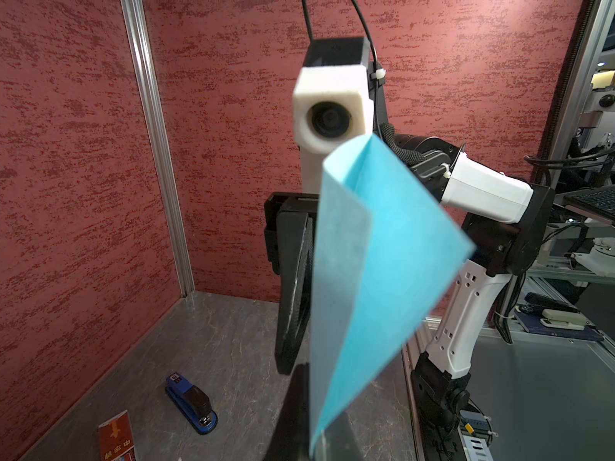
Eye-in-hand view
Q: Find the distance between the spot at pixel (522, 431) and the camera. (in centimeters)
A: The spot at pixel (522, 431) sits about 51.5 cm away.
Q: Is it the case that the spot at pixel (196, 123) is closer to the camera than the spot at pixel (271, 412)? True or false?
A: false
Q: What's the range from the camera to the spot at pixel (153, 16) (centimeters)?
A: 67.6 cm.
